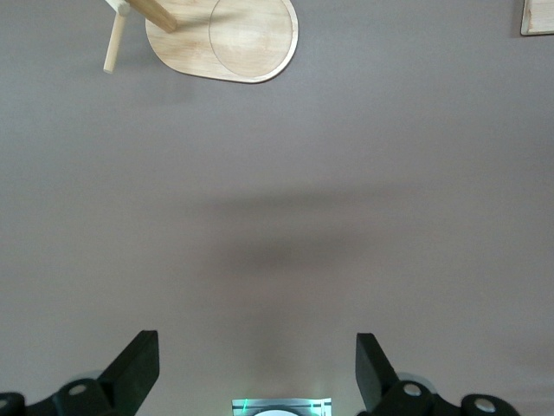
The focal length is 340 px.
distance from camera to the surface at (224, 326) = 612 mm.
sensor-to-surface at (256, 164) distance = 529 mm.
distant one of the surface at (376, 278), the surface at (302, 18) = The surface at (376, 278).
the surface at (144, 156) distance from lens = 533 mm.
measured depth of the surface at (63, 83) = 507 mm.
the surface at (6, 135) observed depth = 531 mm.
